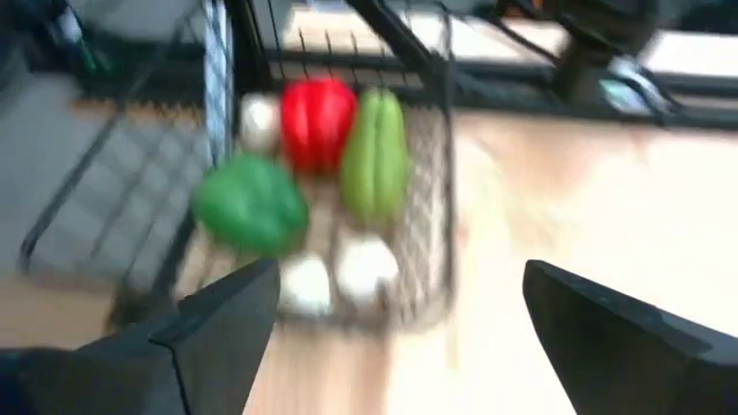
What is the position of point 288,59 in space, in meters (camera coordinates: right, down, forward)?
(-0.094, -0.171, 0.425)

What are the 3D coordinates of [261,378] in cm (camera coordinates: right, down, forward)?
(-7.8, 11.9, 26.2)

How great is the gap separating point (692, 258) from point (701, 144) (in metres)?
0.148

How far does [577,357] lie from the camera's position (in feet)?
0.275

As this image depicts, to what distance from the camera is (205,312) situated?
0.070 metres

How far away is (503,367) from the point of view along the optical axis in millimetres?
264

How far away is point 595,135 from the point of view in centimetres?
38.9

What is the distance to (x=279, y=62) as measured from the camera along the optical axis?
1.380ft

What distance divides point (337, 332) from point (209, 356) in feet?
0.725

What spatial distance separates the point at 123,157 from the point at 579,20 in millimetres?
456

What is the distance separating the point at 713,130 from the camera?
391 mm

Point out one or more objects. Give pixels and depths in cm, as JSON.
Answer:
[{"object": "red pepper", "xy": [317, 121], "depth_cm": 31.2}]

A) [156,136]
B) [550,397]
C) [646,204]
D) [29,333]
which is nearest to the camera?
[550,397]

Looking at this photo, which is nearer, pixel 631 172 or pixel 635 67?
pixel 631 172

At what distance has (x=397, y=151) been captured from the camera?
300 millimetres

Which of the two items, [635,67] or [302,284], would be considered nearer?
[302,284]

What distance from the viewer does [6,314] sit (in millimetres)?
290

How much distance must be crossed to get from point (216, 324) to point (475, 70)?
42.6cm
